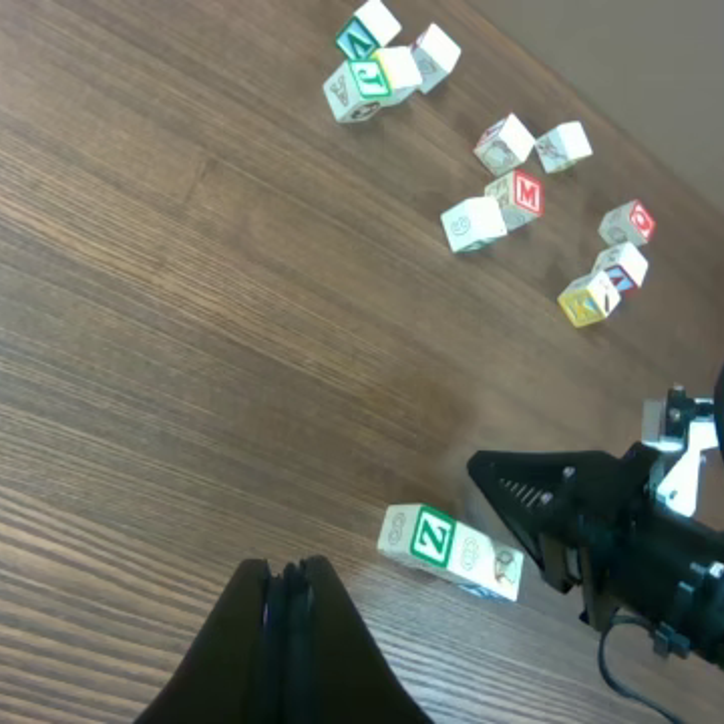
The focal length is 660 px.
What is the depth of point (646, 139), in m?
0.638
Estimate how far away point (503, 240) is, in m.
0.506
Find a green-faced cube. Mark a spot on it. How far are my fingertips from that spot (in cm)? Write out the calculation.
Where the fingertips would meet: at (281, 594), depth ≈ 9.5 cm
Green-faced cube: at (356, 89), depth ≈ 42.8 cm
Forward = object depth - fingertip depth = 42.8 - 9.5 = 33.3 cm
Right of the fingertips ≈ 4.6 cm
Down from the fingertips ≈ -21.4 cm
Distance = √(forward² + right² + down²) = √(33.3² + 4.6² + (-21.4)²) = 39.8 cm
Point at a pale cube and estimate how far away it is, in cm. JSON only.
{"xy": [562, 147], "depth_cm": 53.1}
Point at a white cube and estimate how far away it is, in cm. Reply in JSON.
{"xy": [503, 147], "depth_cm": 49.5}
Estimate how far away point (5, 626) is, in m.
0.286
